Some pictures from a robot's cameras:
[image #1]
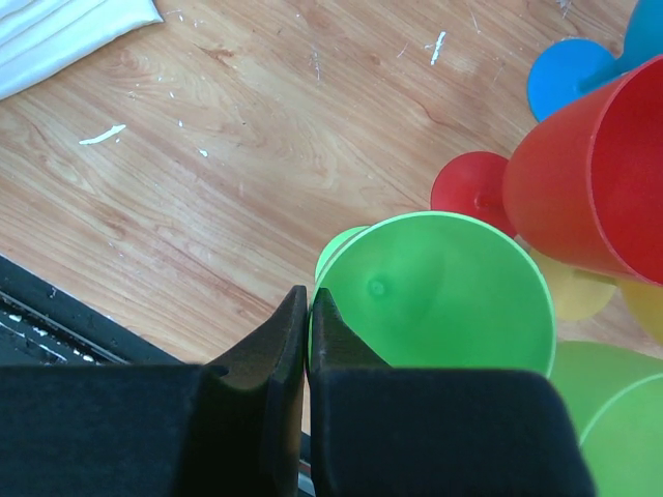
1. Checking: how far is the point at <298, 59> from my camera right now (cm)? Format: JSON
{"result_cm": 28.9}
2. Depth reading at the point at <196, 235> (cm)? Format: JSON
{"result_cm": 28.8}
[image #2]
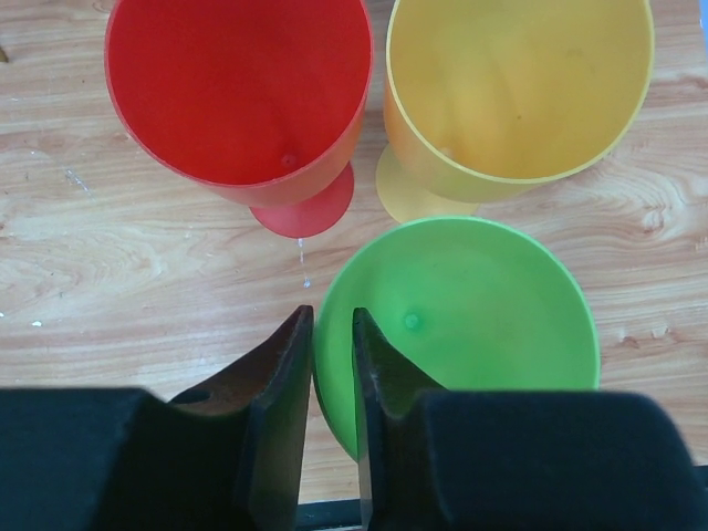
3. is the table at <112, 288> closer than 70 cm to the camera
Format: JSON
{"result": true}
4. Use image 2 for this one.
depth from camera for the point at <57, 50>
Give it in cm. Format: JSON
{"result_cm": 30.3}
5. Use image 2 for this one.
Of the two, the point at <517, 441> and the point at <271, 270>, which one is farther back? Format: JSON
{"result": "point at <271, 270>"}
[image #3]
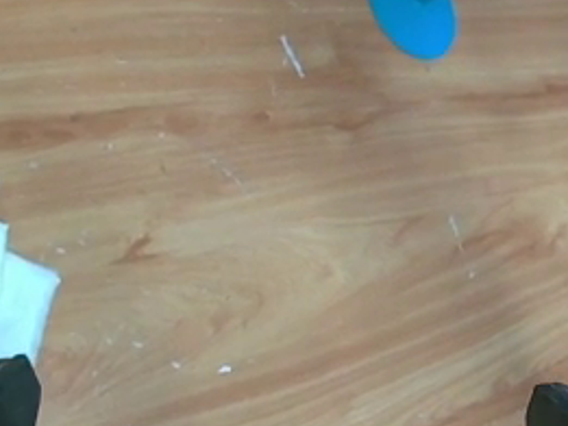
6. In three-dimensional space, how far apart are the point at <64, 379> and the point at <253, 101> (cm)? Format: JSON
{"result_cm": 18.5}
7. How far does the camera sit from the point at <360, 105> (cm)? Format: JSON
{"result_cm": 51.0}
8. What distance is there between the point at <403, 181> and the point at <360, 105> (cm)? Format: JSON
{"result_cm": 5.2}
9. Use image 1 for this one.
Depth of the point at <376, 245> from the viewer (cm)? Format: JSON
{"result_cm": 16.2}
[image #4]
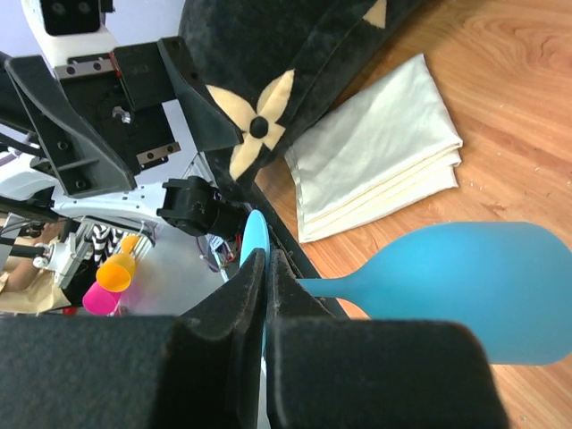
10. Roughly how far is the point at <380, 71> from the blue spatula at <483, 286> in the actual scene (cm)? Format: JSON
{"result_cm": 43.6}
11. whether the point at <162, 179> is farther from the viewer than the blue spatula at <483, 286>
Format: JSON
{"result": true}
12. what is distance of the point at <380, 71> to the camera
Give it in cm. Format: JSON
{"result_cm": 51.9}
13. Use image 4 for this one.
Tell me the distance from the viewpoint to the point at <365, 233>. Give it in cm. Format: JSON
{"result_cm": 45.2}
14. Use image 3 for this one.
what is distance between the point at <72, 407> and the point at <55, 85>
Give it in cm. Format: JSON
{"result_cm": 14.9}
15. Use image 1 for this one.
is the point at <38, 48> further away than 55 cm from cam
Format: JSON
{"result": false}
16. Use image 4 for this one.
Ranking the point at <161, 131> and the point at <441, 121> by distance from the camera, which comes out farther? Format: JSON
{"result": "point at <441, 121>"}
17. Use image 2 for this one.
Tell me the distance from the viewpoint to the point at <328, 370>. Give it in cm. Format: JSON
{"result_cm": 13.5}
